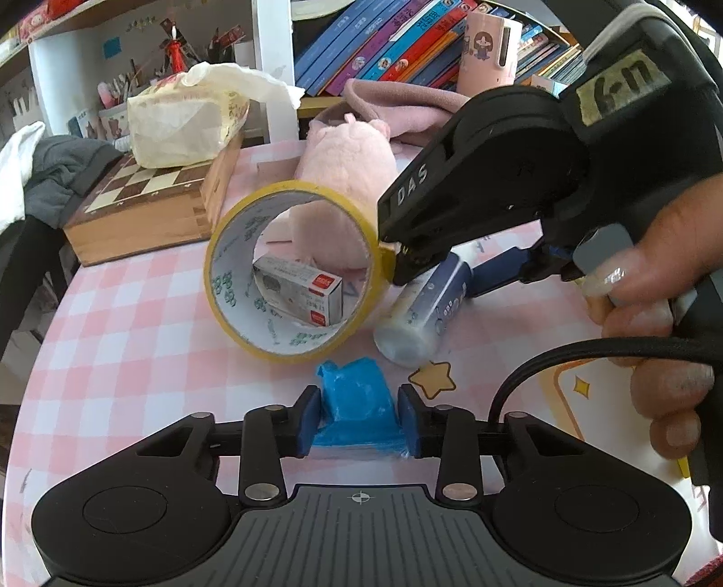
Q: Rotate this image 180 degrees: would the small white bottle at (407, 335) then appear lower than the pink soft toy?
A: no
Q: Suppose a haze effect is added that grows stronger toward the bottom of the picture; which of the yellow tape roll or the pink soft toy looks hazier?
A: the yellow tape roll
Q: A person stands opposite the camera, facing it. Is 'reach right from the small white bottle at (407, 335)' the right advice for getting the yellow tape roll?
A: yes
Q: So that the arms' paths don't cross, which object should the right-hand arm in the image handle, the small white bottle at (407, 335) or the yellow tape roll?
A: the small white bottle
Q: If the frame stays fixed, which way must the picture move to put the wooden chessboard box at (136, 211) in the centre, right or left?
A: right
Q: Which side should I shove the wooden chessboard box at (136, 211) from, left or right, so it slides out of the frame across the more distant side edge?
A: left
